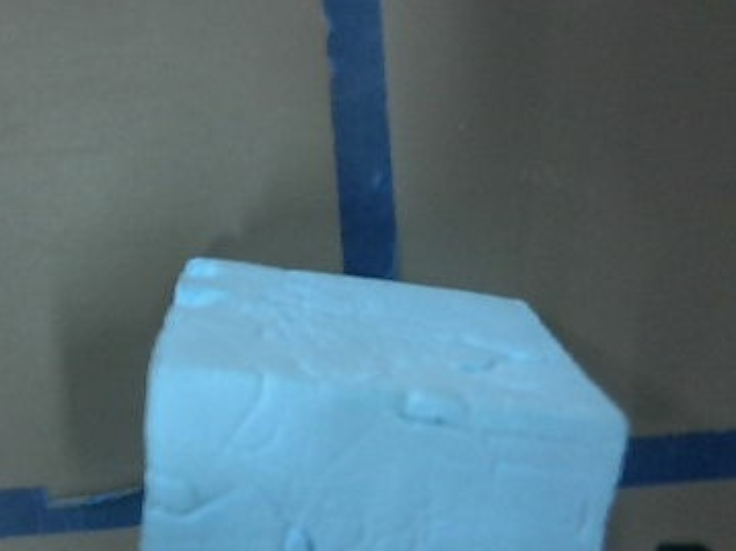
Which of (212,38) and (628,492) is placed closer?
(212,38)

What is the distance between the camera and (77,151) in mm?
164

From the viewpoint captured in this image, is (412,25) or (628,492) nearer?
(412,25)

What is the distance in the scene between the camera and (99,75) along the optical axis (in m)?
0.161

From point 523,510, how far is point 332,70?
8.2 centimetres

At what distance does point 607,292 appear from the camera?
17.9 centimetres

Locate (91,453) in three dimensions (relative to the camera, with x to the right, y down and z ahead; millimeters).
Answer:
(-52, 34, 178)

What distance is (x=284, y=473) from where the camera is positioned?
4.66 inches

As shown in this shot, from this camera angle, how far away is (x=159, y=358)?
0.116 meters

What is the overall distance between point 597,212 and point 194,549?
95 mm

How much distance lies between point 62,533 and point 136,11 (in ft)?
0.326

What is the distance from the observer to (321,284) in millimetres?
159

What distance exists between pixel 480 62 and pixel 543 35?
0.038 feet

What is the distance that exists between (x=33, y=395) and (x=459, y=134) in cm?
9.2

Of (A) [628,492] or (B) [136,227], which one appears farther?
(A) [628,492]

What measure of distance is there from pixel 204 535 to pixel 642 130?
0.342 feet

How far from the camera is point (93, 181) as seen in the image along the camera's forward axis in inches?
6.52

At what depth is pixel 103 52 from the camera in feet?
0.526

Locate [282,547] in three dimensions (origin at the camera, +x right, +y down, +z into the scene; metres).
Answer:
(-0.011, 0.034, 0.120)

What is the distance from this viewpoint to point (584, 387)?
0.429 feet

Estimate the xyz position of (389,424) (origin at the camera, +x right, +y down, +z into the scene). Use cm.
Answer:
(0.3, 1.8, 11.8)
